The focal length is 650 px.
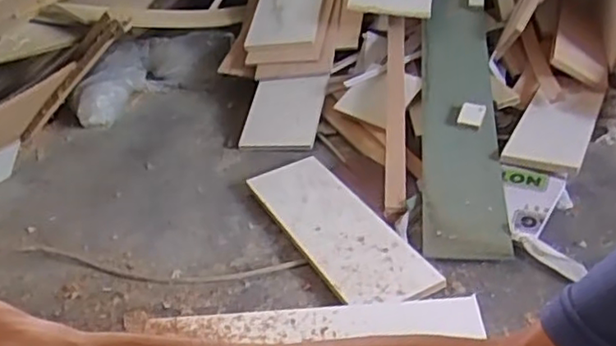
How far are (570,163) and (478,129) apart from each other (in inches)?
7.55

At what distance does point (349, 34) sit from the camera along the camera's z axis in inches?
63.69

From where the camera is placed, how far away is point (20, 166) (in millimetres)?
1603

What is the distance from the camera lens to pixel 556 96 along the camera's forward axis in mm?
1459

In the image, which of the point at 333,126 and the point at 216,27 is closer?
the point at 333,126

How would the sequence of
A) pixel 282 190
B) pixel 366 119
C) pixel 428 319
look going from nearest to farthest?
pixel 428 319 < pixel 282 190 < pixel 366 119

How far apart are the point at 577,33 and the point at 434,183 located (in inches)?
22.66

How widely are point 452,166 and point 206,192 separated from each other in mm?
520

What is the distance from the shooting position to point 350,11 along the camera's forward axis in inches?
63.49

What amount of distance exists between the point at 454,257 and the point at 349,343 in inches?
30.88

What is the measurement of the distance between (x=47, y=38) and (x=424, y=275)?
91.6 centimetres

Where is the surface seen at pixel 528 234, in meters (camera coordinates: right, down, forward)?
(0.389, 0.108, 1.154)

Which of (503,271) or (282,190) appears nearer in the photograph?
(503,271)

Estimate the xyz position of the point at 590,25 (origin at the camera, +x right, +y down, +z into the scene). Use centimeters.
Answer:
(66.1, -34.5, 153.1)

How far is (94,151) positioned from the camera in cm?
162.7

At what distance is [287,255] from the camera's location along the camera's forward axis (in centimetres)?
121.1

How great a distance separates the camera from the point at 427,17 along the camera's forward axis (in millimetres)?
1553

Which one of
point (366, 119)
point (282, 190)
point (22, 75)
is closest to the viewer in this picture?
point (282, 190)

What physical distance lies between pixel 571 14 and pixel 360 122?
57.7cm

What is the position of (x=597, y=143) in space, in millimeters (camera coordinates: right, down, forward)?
(597, -60, 1348)

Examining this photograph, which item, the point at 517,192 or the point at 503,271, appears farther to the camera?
the point at 517,192

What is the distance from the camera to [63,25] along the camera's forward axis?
140.2 centimetres

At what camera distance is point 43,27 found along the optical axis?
4.532 ft
